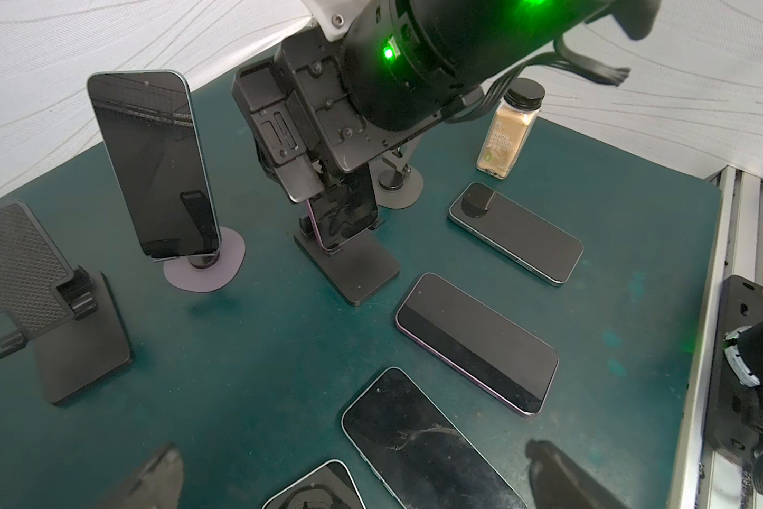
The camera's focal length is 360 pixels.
<question>Moving the lilac sheet-metal round-base stand @ (196,280) horizontally to reach the black stand @ (358,267): right or left?</question>
<answer>right</answer>
<question>Are the gripper's fingertips right or left of the spice jar from this viewpoint?</question>
<answer>left</answer>
<question>Toward the lilac sheet-metal round-base stand @ (196,280), does the spice jar need to move up or down in the image?</question>
<answer>down</answer>
<question>For the black stand @ (358,267) to reach the spice jar, which vertical direction in the image does it need to move?</question>
<answer>up</answer>
